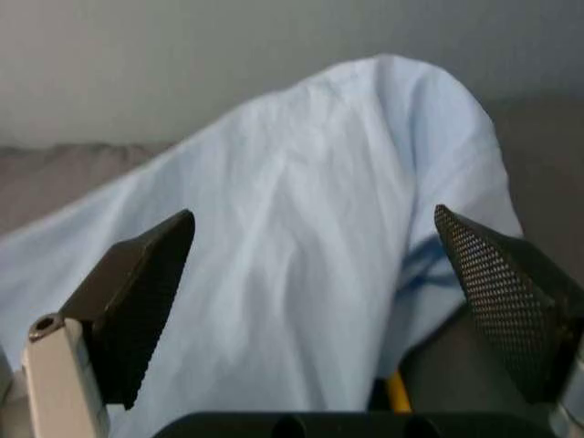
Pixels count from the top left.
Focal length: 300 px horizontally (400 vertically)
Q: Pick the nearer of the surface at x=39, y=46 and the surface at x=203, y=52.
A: The surface at x=203, y=52.
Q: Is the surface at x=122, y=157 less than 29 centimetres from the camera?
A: No.
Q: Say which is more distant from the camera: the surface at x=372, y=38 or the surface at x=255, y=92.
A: The surface at x=255, y=92.
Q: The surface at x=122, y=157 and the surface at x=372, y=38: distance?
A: Approximately 51.1 centimetres.
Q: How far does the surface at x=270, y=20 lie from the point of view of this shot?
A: Approximately 38.7 centimetres.
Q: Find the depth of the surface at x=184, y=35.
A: Approximately 45.3 centimetres.
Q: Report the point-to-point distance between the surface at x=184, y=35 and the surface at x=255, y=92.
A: Approximately 12.7 centimetres.
